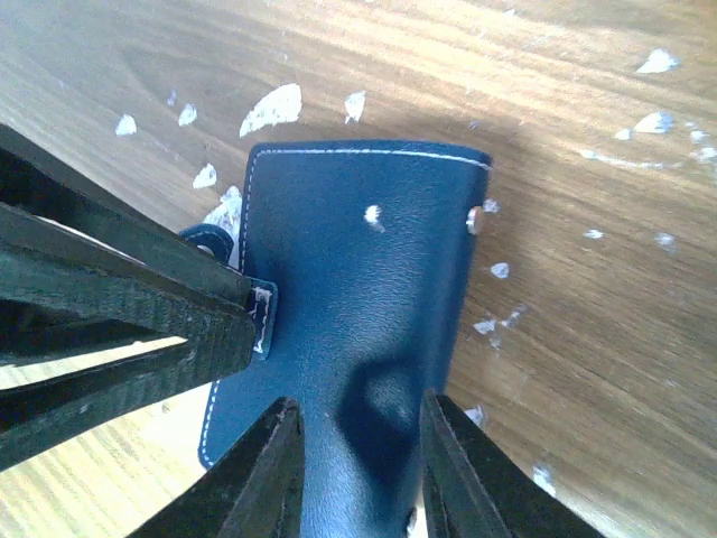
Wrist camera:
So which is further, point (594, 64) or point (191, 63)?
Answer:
Point (191, 63)
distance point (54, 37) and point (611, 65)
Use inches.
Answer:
9.3 inches
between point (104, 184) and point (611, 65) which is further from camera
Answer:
Point (104, 184)
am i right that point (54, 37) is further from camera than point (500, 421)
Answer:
Yes
